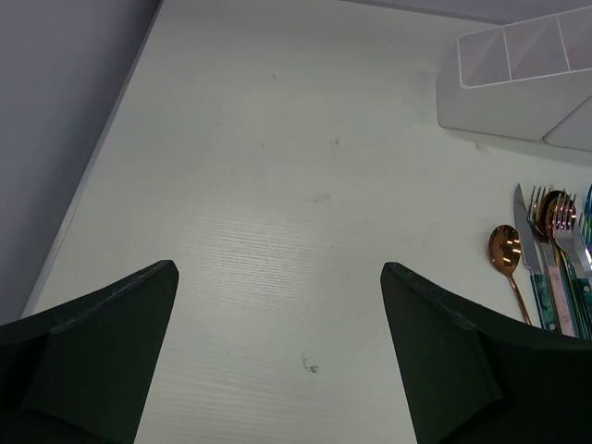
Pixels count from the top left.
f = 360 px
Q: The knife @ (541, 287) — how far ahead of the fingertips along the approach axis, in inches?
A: 4.6 in
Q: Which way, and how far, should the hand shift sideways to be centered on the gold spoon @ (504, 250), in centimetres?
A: right 23.6 cm
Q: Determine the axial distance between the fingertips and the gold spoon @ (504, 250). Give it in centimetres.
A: 14.8 cm
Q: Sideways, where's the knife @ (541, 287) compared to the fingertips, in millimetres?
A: right 278 mm
